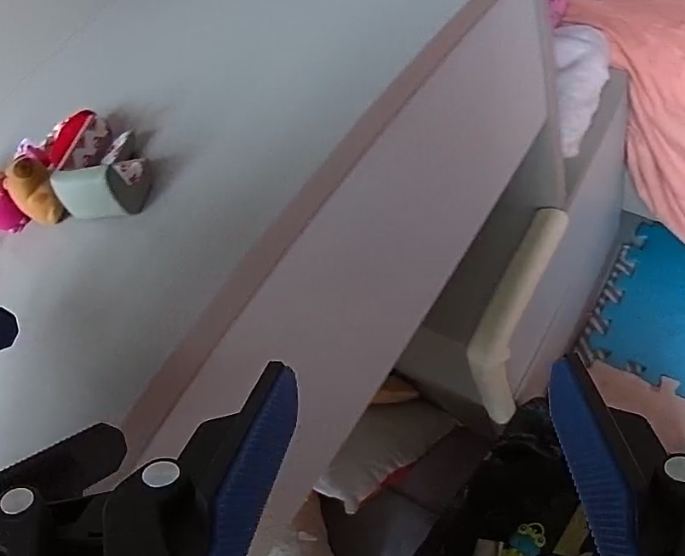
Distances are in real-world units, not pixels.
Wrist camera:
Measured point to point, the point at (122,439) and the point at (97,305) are 4.2 inches apart.
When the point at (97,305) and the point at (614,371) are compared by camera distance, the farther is the point at (614,371).
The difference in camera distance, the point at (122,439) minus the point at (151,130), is -6.1 inches.
